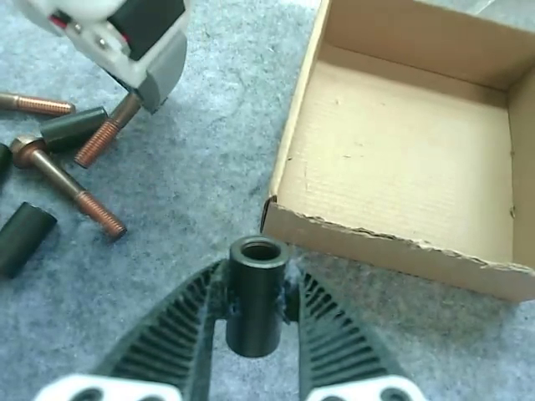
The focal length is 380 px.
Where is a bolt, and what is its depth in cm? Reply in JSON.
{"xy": [28, 149], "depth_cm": 19.7}
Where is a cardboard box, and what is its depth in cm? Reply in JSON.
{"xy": [404, 173], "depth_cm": 23.3}
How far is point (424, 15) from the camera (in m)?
0.232
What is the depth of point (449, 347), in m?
0.196
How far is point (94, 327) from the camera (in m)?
0.179
